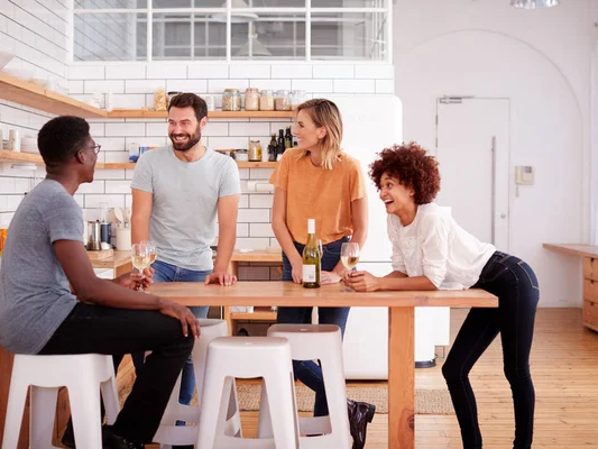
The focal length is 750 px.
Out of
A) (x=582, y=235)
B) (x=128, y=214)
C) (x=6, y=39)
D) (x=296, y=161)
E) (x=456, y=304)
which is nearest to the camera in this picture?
(x=456, y=304)

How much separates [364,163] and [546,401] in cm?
182

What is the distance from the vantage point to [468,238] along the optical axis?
285 cm

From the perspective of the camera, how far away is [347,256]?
2807 millimetres

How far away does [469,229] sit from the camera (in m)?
7.96

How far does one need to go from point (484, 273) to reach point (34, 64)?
3.43m

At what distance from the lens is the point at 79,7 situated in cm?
556

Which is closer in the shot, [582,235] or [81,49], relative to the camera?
[81,49]

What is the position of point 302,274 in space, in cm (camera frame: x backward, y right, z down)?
(-303, 1, 20)

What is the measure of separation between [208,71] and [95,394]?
3.48 m

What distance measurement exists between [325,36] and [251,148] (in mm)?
1018

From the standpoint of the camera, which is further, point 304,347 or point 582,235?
point 582,235

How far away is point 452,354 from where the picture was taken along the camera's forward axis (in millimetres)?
2939

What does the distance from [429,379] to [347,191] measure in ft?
6.79

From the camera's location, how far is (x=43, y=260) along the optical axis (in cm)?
246

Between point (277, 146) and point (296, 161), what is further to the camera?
point (277, 146)

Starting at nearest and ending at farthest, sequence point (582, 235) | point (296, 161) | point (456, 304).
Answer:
1. point (456, 304)
2. point (296, 161)
3. point (582, 235)

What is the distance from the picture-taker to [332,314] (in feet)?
10.7

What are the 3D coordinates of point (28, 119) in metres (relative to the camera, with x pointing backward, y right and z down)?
(-4.79, -1.72, -0.67)

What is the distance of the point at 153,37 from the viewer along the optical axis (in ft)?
18.5

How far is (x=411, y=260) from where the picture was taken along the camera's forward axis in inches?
111

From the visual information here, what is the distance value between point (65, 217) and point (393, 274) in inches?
49.1

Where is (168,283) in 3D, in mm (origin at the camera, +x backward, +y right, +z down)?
(-3057, -530, 240)
